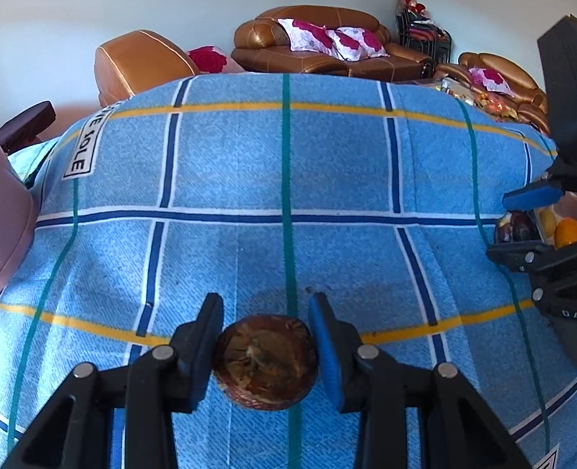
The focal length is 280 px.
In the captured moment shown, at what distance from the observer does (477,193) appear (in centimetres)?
18.5

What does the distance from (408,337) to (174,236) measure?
0.478ft

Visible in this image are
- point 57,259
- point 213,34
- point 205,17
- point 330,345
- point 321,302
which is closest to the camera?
point 330,345

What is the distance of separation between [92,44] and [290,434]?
231.2cm

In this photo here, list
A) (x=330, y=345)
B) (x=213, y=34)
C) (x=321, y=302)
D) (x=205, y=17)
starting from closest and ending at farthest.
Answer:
1. (x=330, y=345)
2. (x=321, y=302)
3. (x=205, y=17)
4. (x=213, y=34)

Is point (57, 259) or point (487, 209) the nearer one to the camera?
point (57, 259)

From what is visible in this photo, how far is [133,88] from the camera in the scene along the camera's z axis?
2.449 ft

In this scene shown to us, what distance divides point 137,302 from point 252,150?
0.120 metres

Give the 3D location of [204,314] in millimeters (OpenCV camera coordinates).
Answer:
(-32, 32, 100)

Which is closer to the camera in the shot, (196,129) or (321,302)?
(321,302)

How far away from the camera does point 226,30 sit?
185.3 centimetres

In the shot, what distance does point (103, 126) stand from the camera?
16.3 centimetres

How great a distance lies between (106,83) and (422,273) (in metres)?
1.501

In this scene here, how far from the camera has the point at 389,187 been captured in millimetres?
182

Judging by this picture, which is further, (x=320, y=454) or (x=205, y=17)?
(x=205, y=17)

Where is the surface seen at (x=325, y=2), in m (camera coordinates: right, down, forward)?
(0.469, -2.503, 2.144)

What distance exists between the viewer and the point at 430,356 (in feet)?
0.393

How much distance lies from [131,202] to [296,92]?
141mm

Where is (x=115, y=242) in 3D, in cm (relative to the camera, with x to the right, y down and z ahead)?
(-11.0, 0.5, 14.8)

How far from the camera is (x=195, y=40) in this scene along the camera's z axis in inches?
68.96

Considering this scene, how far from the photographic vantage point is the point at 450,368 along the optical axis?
0.221ft

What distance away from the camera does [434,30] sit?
7.915 feet

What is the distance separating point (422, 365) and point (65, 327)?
0.195 meters
